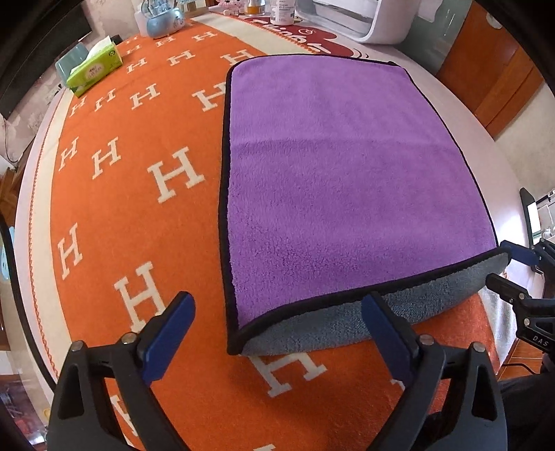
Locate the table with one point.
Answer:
(486, 138)

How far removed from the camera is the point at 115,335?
12.7 centimetres

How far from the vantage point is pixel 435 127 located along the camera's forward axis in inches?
7.72

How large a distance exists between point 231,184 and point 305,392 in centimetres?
16.7

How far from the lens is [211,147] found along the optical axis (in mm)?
179

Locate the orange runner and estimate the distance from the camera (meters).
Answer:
(138, 194), 0.165 meters

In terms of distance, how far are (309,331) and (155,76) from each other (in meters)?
0.389

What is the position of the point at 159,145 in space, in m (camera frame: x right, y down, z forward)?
(-0.120, -0.092, 0.181)

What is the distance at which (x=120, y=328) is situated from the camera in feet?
0.427

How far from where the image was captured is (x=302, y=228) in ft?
0.492

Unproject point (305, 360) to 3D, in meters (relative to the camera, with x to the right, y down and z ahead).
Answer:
(0.020, 0.088, 0.129)

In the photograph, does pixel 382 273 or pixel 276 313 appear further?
pixel 382 273

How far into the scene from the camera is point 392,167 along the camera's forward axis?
17.0 centimetres

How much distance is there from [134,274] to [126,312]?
0.110 feet

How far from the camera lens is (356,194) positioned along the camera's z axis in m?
0.159

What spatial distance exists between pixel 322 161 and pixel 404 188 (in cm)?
7.9

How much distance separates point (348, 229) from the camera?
150 millimetres

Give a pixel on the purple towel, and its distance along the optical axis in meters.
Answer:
(340,180), 0.163 meters

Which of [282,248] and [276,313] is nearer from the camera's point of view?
[276,313]

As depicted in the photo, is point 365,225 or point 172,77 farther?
point 172,77

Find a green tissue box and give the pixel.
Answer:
(95, 70)
